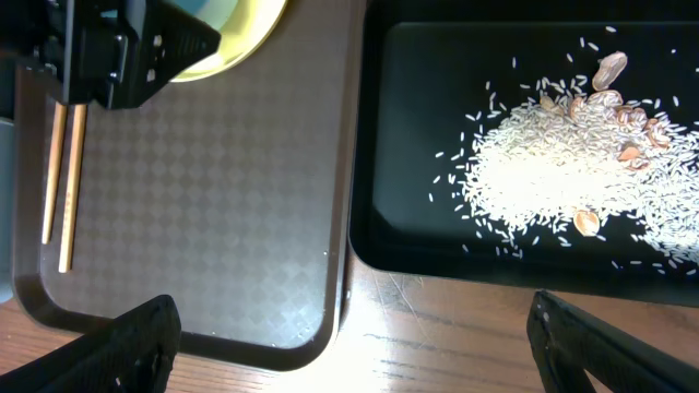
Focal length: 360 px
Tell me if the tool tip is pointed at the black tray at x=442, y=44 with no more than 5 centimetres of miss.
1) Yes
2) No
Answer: 2
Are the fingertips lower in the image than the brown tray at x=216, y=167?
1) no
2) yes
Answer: 2
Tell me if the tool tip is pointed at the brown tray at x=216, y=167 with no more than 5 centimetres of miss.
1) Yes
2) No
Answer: 2
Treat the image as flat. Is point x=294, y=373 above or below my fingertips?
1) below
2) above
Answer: 1
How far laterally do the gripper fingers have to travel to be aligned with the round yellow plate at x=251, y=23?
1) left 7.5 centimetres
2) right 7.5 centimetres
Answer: 1
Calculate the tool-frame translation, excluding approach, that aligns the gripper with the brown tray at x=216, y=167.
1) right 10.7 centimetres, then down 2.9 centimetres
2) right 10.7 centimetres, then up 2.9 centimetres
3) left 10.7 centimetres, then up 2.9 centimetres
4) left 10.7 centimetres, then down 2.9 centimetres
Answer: 4
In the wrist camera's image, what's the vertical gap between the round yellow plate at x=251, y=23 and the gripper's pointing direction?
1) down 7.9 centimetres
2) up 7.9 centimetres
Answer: 2
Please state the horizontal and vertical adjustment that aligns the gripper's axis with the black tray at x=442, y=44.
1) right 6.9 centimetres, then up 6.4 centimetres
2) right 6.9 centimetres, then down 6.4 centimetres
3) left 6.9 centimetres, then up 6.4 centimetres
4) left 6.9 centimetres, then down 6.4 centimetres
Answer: 1
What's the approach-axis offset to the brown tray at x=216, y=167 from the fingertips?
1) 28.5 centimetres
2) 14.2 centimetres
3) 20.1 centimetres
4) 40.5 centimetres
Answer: 3
